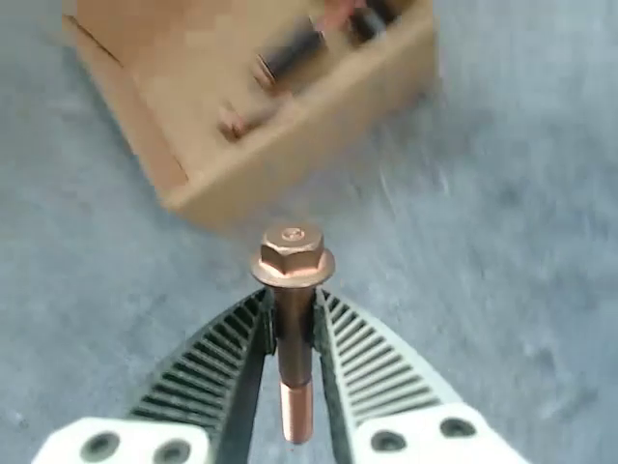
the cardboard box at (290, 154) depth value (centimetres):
21.0
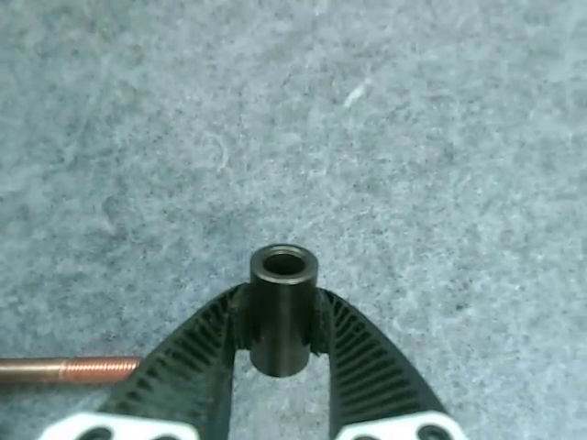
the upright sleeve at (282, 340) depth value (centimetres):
11.5
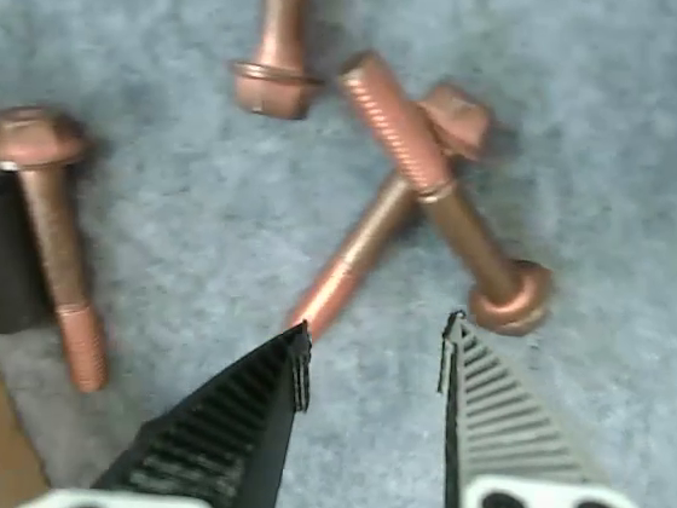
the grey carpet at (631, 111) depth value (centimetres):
12.4
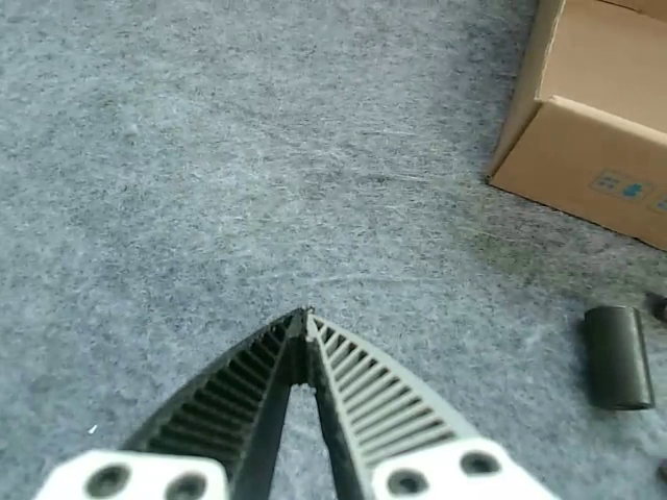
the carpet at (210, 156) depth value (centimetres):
20.2
